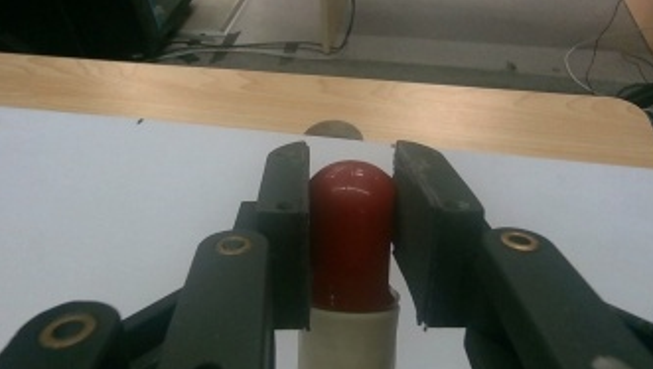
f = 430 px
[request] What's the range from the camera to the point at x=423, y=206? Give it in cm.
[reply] About 8 cm
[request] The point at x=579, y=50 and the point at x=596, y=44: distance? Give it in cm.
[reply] About 9 cm
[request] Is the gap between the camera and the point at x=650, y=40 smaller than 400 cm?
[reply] Yes
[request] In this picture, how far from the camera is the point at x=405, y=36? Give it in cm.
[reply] About 165 cm
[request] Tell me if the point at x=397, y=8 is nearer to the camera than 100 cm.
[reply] No
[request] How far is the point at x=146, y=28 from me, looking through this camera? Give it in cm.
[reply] About 143 cm
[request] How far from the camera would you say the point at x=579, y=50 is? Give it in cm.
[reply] About 156 cm
